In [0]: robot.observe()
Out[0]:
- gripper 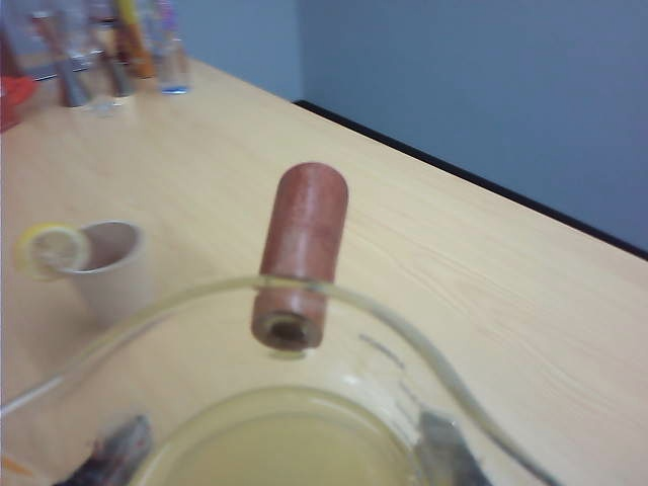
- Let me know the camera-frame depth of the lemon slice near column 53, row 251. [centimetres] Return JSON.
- {"estimate_cm": 40.1}
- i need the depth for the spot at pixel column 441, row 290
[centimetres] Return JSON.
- {"estimate_cm": 50.0}
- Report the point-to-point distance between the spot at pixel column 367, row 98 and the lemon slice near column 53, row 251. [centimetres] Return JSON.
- {"estimate_cm": 209.5}
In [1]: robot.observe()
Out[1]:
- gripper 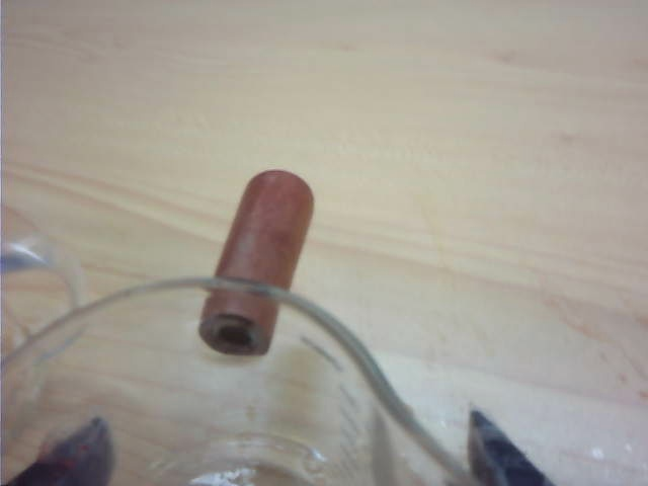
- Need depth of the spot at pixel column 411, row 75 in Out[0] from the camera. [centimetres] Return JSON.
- {"estimate_cm": 201.6}
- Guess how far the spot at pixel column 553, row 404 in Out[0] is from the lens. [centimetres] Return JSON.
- {"estimate_cm": 39.2}
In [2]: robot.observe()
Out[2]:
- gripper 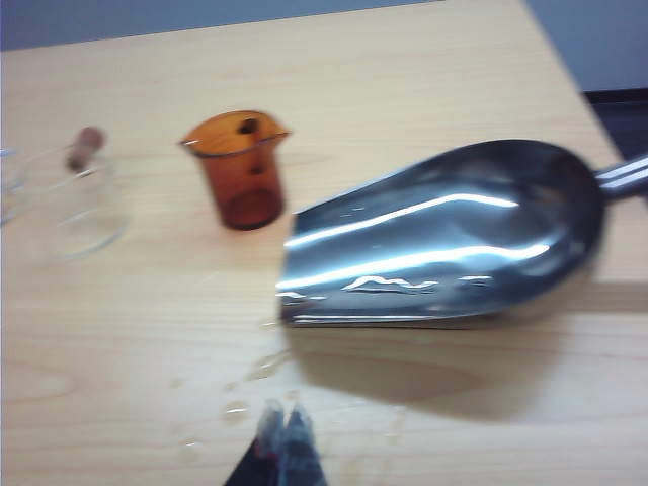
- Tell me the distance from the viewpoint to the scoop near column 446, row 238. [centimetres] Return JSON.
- {"estimate_cm": 25.5}
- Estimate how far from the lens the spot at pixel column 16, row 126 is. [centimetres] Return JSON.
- {"estimate_cm": 50.1}
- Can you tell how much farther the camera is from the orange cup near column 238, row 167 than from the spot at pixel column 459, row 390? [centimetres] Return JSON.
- {"estimate_cm": 7.2}
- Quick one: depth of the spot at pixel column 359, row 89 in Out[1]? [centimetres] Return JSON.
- {"estimate_cm": 24.6}
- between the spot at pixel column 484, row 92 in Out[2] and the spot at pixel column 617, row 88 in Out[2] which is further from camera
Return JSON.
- {"estimate": "spot at pixel column 617, row 88 in Out[2]"}
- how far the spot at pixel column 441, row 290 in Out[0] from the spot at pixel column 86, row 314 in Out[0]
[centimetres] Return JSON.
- {"estimate_cm": 37.2}
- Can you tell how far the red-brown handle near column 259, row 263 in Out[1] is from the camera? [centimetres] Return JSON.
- {"estimate_cm": 9.0}
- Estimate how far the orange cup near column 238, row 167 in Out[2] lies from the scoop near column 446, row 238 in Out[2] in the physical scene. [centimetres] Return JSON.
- {"estimate_cm": 13.1}
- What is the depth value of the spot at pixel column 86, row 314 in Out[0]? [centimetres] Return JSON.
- {"estimate_cm": 47.3}
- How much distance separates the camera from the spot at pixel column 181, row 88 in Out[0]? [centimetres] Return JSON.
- {"estimate_cm": 94.5}
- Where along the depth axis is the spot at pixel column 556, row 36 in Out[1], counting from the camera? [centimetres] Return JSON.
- {"estimate_cm": 27.7}
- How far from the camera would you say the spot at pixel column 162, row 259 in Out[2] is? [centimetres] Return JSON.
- {"estimate_cm": 30.4}
